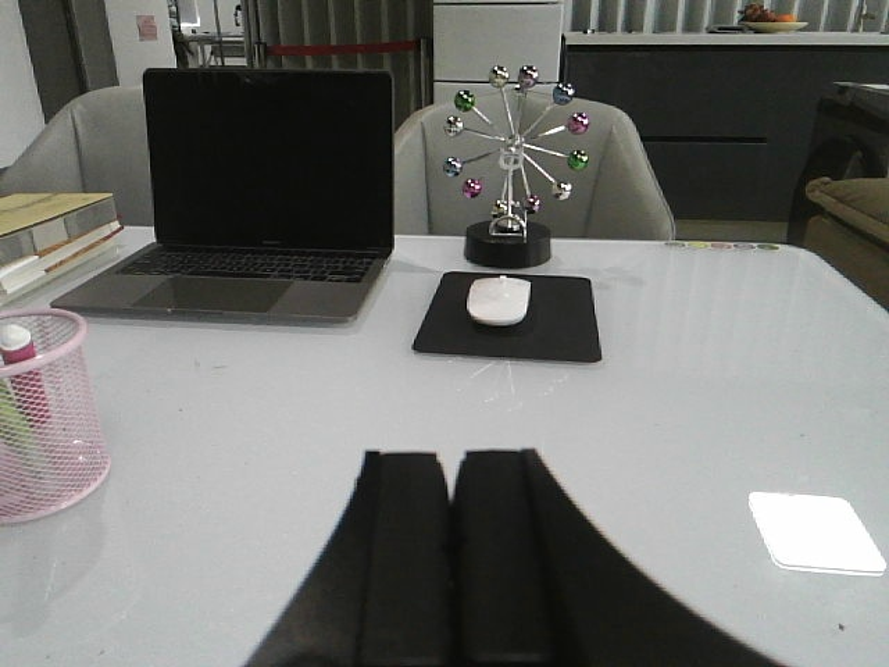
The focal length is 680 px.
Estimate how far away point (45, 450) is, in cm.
39.2
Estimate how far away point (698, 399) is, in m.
0.520
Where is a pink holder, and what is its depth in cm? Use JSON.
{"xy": [53, 459], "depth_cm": 39.7}
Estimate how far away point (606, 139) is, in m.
1.016
